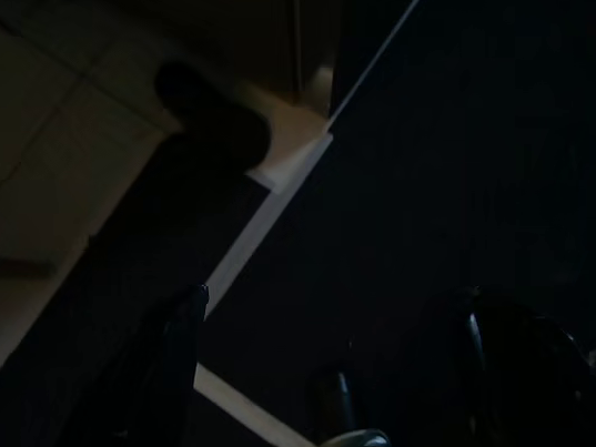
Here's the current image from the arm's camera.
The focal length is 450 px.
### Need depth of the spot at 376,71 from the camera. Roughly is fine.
23 inches

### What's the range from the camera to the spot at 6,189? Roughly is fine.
24 inches

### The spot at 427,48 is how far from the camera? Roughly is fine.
23 inches

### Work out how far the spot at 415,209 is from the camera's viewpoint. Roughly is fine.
22 inches

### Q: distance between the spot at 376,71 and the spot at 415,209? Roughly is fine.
7 inches

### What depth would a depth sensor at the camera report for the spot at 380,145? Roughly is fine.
22 inches

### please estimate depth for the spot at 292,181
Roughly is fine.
23 inches

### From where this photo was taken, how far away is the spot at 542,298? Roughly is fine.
21 inches

